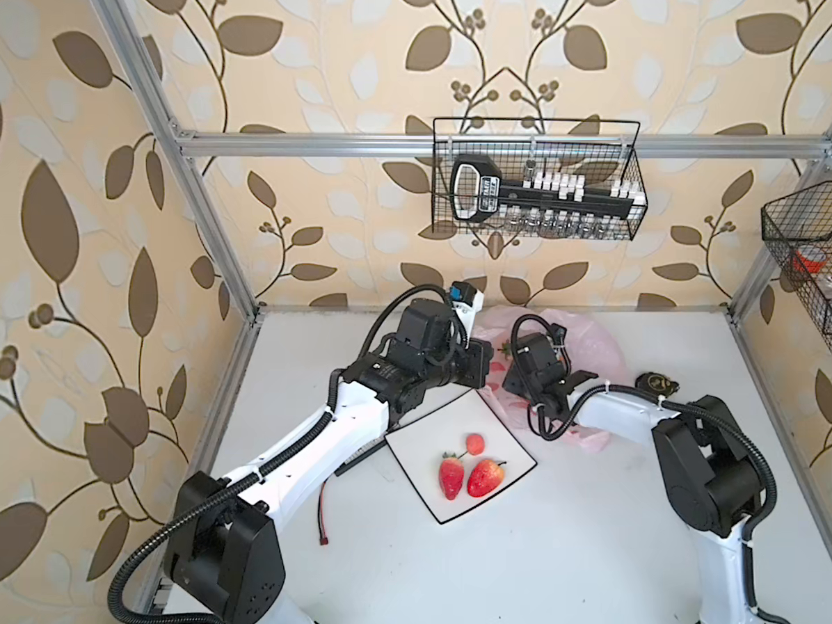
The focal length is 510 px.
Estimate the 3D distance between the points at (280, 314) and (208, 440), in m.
0.334
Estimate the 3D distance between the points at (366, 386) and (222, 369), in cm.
75.3
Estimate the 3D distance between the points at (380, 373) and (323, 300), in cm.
72.5
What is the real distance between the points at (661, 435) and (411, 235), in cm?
73.6
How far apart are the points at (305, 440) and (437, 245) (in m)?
0.713
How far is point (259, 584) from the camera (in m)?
0.454
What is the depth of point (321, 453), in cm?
50.3
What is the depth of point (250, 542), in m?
0.423
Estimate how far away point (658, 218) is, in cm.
107.0
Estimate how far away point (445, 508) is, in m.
0.897
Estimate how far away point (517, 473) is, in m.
0.940
